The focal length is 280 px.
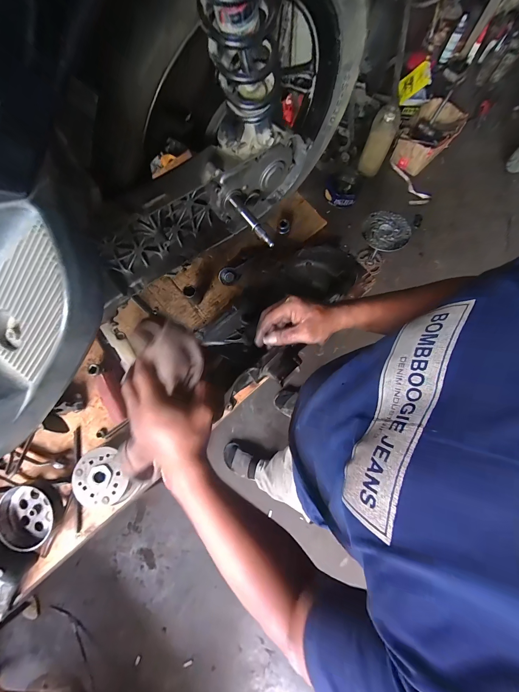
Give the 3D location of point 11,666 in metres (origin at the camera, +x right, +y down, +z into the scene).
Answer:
(-0.973, 1.258, 1.112)

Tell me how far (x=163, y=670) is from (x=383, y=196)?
7.927ft

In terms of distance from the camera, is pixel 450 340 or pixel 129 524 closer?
pixel 450 340

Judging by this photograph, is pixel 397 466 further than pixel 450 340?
No

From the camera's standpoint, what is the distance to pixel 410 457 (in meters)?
0.211

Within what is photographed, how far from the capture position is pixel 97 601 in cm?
115.9

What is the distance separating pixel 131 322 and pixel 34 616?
1.357 metres

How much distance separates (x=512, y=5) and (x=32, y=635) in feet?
13.047

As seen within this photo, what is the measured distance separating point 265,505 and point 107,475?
2.877ft

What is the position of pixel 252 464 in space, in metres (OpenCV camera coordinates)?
(-0.029, 0.501, 1.194)

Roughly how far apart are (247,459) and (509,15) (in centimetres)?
292.3

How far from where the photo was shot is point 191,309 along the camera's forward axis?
673 millimetres

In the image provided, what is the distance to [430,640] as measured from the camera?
168mm

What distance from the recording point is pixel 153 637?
1.135m

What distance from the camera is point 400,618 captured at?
18.2 centimetres

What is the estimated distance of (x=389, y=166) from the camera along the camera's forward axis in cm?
160.5

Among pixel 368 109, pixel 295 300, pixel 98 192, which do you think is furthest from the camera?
pixel 368 109

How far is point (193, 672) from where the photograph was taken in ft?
3.580

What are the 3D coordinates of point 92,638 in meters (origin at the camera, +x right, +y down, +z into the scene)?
(-0.662, 1.156, 1.120)

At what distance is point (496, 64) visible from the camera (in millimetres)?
1724

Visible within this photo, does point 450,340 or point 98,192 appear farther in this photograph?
point 98,192

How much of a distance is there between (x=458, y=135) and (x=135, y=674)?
2953mm

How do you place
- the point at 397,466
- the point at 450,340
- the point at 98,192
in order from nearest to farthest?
the point at 397,466, the point at 450,340, the point at 98,192
